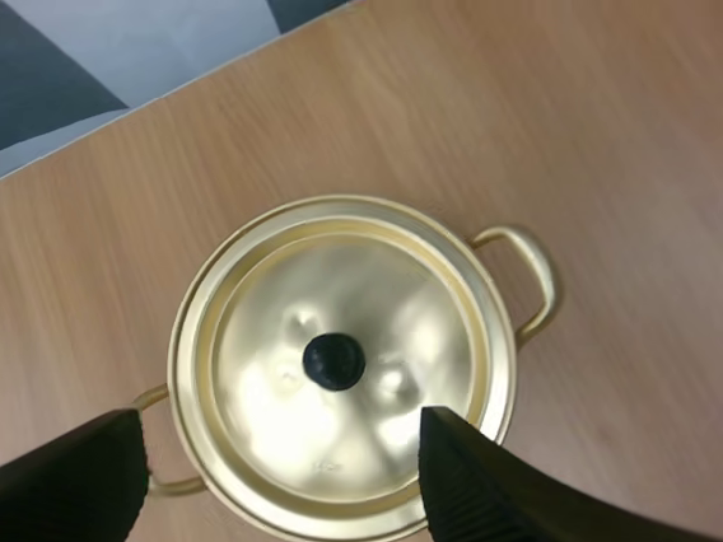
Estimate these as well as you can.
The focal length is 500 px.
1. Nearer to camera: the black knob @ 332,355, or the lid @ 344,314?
the black knob
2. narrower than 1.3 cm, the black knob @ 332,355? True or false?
false
